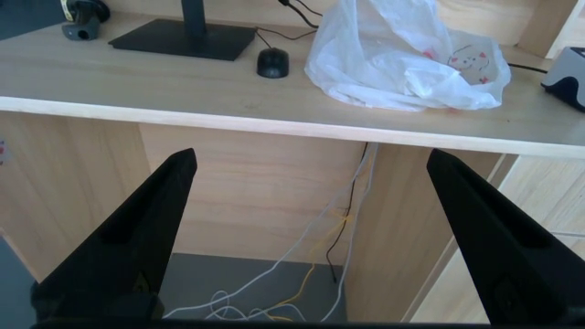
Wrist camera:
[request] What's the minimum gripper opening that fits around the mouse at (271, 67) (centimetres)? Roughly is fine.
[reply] ~5 centimetres
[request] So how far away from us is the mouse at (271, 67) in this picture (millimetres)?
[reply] ~434 millimetres
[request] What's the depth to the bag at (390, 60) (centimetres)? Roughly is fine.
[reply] ~33 centimetres
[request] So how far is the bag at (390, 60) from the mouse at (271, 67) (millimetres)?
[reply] ~176 millimetres
